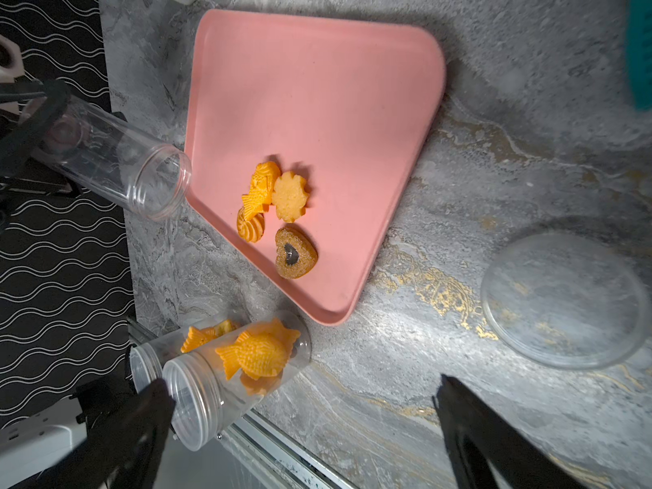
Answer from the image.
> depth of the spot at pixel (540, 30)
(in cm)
14.9 centimetres
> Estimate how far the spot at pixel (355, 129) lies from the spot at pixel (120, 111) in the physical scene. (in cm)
57.9 centimetres
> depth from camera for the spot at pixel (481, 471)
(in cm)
8.5 centimetres
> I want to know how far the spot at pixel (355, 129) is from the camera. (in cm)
21.8 centimetres
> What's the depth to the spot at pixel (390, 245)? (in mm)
216 millimetres
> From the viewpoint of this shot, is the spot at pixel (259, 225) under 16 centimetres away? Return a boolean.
False
